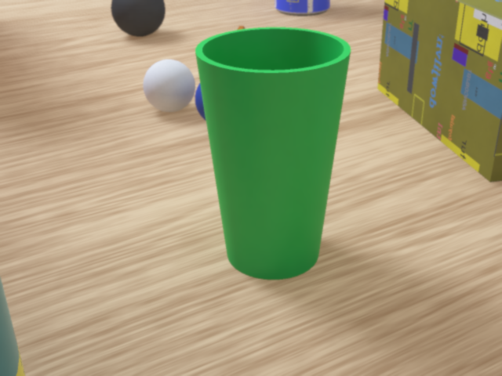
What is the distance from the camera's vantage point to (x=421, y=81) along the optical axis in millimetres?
459

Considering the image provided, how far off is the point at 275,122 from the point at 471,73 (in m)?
0.188

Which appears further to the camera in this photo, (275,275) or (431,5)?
(431,5)

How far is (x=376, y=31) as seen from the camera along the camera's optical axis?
69.1 centimetres

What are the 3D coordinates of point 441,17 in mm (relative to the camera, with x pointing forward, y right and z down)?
(421, 125, -111)

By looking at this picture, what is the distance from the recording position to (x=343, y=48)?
0.276m

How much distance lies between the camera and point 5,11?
799 millimetres

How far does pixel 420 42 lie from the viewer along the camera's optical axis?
453 millimetres

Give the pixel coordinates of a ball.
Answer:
(169, 85)

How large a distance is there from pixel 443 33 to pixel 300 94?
0.677ft

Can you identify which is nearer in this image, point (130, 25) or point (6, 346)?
point (6, 346)

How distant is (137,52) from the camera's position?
63.8 cm

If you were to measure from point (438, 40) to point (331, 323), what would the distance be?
233 millimetres

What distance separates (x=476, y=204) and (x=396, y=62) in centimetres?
16.5

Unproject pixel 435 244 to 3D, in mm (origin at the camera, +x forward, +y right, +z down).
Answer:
(335, 96, 30)

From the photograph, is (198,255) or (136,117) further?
(136,117)

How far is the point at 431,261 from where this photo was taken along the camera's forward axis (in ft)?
1.057

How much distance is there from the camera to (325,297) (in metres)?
0.299
